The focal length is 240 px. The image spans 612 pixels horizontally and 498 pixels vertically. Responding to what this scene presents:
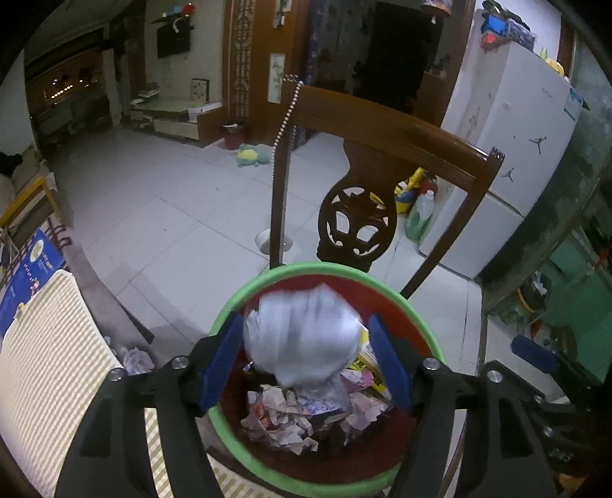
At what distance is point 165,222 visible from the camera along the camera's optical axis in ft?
4.41

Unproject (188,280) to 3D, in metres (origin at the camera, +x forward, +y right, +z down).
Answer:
(1.108, -0.605, 0.112)

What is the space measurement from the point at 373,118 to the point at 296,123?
142 mm

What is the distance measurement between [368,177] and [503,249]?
143.3cm

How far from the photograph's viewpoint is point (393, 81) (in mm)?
2482

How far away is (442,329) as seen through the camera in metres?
1.09

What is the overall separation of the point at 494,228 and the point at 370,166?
113.2cm

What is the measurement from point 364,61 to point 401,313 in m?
3.67

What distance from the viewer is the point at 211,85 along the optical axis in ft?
6.07

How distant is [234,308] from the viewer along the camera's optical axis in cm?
21.8

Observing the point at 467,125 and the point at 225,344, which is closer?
the point at 225,344

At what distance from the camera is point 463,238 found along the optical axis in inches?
45.84

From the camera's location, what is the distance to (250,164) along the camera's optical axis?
73.30 inches

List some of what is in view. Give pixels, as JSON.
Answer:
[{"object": "nearly full bin", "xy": [229, 310]}, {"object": "table", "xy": [49, 352]}]

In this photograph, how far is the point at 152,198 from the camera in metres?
1.49

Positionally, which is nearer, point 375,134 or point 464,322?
point 375,134

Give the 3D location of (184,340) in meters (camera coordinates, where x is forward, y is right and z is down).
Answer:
(0.909, -0.541, 0.366)

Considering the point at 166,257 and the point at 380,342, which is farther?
the point at 166,257
